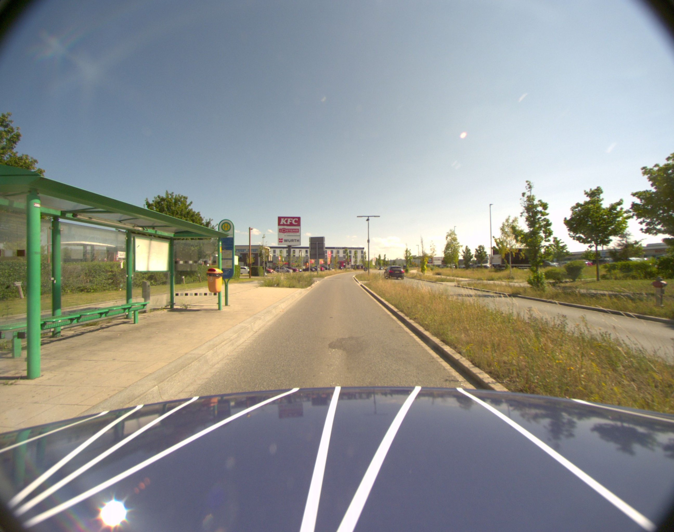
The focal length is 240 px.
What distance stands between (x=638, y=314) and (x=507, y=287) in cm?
898

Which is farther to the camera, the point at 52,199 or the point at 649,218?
the point at 649,218

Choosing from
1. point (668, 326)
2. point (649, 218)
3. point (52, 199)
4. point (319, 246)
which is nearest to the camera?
point (52, 199)

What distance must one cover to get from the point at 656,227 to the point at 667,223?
4.80 feet

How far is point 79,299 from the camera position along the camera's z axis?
9317 mm

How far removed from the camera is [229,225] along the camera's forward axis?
8.01 m

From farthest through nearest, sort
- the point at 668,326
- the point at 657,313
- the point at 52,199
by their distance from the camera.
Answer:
the point at 657,313, the point at 668,326, the point at 52,199

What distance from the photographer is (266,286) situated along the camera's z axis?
51.4 feet

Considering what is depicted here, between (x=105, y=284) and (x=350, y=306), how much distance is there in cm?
1222

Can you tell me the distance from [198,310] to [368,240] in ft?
68.1

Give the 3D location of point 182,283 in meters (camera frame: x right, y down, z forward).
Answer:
(-10.80, 1.03, 16.46)

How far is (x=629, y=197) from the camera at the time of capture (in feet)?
43.8

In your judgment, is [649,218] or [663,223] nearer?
[663,223]

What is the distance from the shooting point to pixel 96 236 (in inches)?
202

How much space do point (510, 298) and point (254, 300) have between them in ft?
41.4

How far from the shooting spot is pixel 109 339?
4773 mm

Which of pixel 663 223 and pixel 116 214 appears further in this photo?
pixel 663 223

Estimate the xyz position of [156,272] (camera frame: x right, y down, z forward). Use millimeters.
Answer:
(-5217, 110, 6779)

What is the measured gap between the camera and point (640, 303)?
350 inches

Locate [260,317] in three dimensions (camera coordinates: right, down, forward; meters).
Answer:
(-2.40, 1.49, 7.27)

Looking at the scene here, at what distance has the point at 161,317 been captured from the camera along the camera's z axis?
22.1 ft

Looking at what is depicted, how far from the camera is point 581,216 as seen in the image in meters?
15.9

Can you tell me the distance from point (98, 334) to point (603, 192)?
26.7m
